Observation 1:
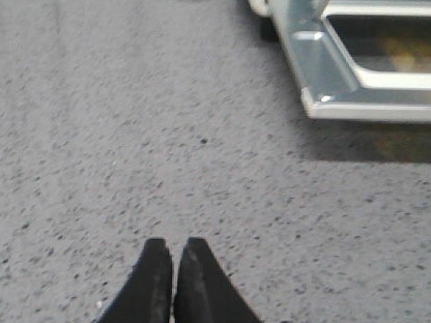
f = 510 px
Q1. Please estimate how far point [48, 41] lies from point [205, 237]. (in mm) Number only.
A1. 243

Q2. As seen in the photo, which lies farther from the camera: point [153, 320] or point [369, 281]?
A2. point [369, 281]

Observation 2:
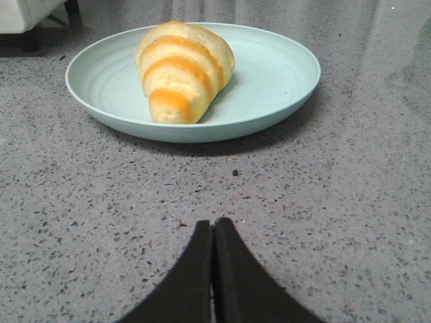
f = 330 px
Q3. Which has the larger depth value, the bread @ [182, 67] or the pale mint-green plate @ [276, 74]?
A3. pale mint-green plate

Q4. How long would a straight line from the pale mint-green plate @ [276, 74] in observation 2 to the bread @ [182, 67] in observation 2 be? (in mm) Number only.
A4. 104

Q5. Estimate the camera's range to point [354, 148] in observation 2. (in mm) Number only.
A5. 226

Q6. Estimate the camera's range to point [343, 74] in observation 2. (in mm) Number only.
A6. 320

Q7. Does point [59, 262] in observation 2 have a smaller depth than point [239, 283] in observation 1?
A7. Yes.

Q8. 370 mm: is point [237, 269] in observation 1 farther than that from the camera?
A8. No.

